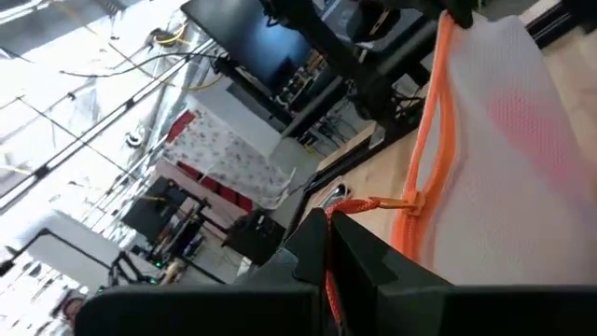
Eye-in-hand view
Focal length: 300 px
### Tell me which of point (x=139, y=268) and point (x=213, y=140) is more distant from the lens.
Point (x=213, y=140)

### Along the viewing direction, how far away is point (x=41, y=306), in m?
2.71 metres

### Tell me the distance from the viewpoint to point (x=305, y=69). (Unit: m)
1.30 metres

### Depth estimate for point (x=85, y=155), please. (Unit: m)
3.47 metres

